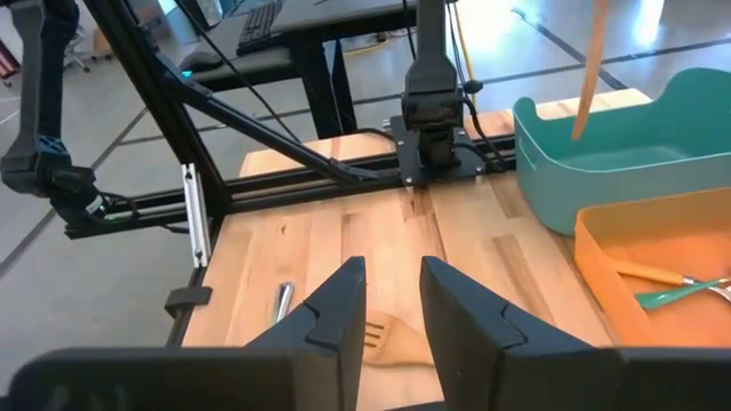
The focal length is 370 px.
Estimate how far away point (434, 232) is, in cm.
51.1
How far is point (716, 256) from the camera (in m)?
0.411
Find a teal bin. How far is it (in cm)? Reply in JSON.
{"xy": [651, 152], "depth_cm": 54.9}
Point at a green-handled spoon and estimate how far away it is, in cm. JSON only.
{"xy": [651, 300], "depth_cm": 37.6}
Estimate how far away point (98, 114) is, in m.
3.405
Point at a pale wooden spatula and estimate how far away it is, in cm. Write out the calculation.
Location: (394, 346)
Edge pixels: (398, 317), (398, 365)
Size in the image = 365 - 317 = 48 px
Real size ~ 5.2 cm
Depth = focal length * real size / size in the image = 370 * 5.2 / 48 = 40.1 cm
